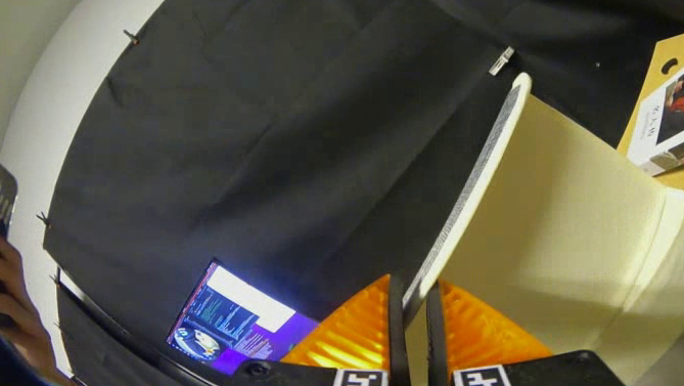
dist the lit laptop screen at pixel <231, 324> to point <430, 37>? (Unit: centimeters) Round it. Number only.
110
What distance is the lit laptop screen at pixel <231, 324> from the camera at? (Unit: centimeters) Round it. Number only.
84
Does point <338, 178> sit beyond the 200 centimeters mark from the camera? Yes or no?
no
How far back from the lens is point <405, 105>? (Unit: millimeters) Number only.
863
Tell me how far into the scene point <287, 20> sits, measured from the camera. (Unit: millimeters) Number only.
912
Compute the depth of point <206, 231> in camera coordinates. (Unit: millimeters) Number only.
955
